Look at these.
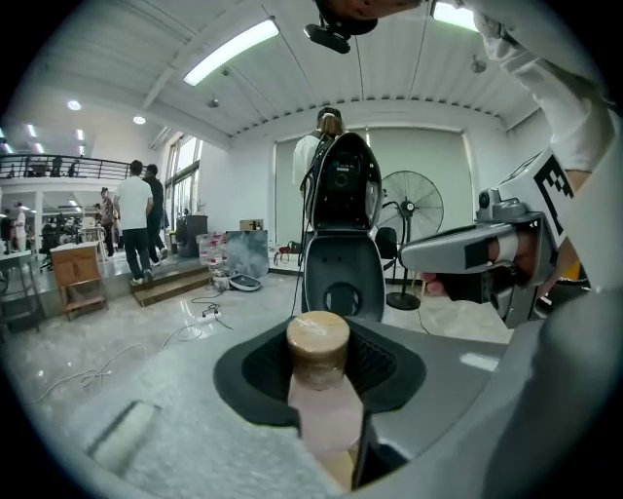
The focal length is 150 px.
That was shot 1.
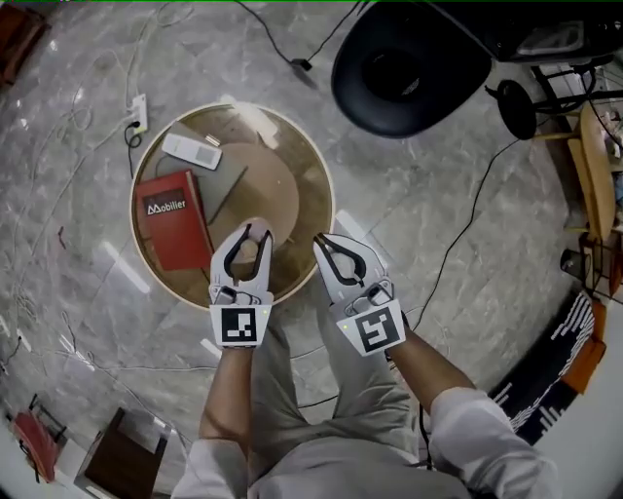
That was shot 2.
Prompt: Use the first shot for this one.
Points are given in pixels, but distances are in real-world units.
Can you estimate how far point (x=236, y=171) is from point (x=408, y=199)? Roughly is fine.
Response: 3.1 metres

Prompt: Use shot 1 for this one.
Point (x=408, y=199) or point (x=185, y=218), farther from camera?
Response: Point (x=185, y=218)

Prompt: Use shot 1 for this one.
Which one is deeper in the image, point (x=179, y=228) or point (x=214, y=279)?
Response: Point (x=179, y=228)

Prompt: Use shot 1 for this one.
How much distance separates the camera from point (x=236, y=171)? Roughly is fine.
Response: 2.6 metres

